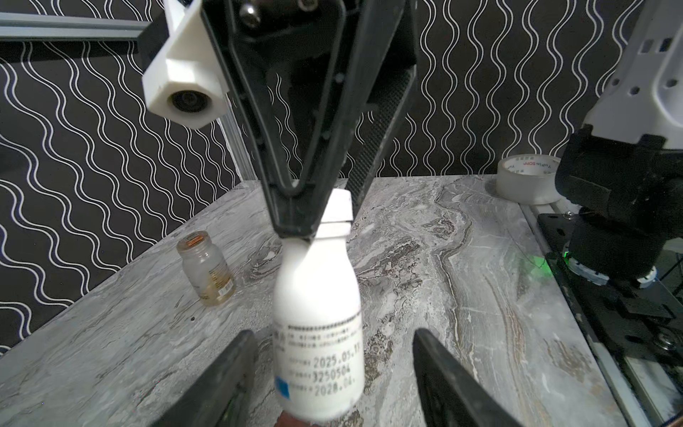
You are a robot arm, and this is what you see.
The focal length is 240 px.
Question: How far does point [179, 330] lie from the point of view of this shot? (Unit: centimeters)
Answer: 32.1 cm

Question: If I'm looking through this camera, how far away is point [257, 159]? (Unit: centimeters)
Answer: 8.1 cm

Question: What's the 3D distance point [65, 54] to point [458, 345]? (Unit: centimeters)
Answer: 75.6 cm

Question: Checking: how far is point [209, 228] from my camera right now? (Unit: centimeters)
Answer: 54.2 cm

Question: Tell me how far into the scene point [458, 345] sits, measured from the camera. (Unit: centimeters)
Answer: 23.9 cm

Question: Compute the depth of point [610, 207] in camera coordinates. (Unit: centimeters)
Answer: 21.2 cm

